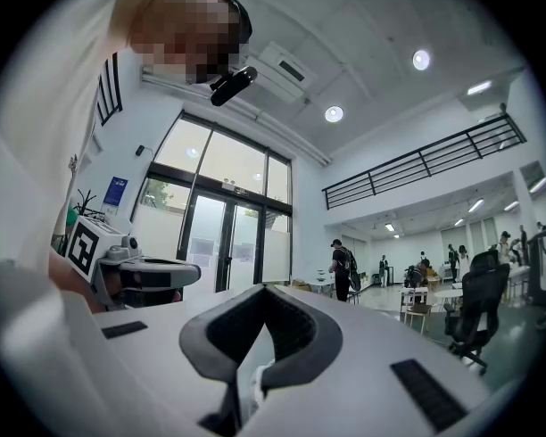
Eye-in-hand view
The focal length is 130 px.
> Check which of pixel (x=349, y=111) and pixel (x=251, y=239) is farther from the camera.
pixel (x=349, y=111)
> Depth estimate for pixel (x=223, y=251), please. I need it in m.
about 2.44 meters
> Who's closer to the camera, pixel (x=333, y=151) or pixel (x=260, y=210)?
pixel (x=260, y=210)
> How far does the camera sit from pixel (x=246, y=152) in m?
about 3.30 meters
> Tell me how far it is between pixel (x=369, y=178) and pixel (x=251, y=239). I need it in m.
about 3.53 meters
